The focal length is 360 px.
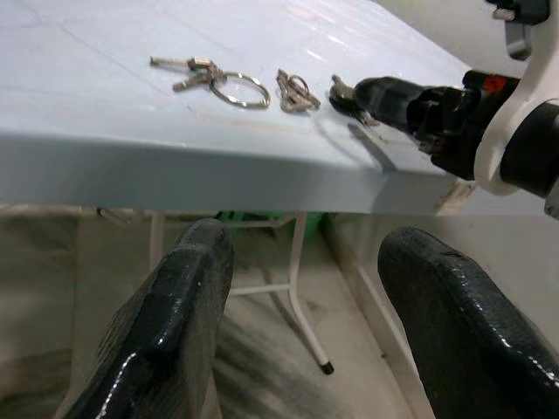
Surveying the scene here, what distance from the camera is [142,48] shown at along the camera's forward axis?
25.1 centimetres

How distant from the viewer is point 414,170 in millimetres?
252

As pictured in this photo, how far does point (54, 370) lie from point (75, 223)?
0.374 meters

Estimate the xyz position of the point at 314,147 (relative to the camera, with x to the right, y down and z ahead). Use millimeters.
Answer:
(20, -39, 225)

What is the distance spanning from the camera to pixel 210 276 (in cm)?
7.3

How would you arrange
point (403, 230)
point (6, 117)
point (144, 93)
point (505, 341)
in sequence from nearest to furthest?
point (505, 341), point (403, 230), point (6, 117), point (144, 93)

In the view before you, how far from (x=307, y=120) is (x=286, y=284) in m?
0.688

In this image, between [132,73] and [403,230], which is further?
[132,73]

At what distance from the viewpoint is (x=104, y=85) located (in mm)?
197

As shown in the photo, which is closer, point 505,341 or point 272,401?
point 505,341

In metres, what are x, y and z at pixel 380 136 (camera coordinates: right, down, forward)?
(0.073, -0.054, 0.267)

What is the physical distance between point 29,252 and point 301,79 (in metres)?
0.918

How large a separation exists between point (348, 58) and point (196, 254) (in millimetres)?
391

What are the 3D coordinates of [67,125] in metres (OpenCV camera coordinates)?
(-0.099, -0.038, 0.162)

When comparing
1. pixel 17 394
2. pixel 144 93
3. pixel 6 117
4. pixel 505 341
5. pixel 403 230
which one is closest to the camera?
pixel 505 341

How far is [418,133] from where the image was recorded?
0.225m

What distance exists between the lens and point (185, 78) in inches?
9.31

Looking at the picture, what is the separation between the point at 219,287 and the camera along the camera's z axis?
8.2 cm

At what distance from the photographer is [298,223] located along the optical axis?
840mm

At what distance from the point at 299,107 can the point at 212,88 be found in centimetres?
6.3

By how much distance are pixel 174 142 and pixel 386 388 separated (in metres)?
0.954

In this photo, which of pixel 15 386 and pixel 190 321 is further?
pixel 15 386

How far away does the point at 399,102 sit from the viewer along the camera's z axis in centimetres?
23.2
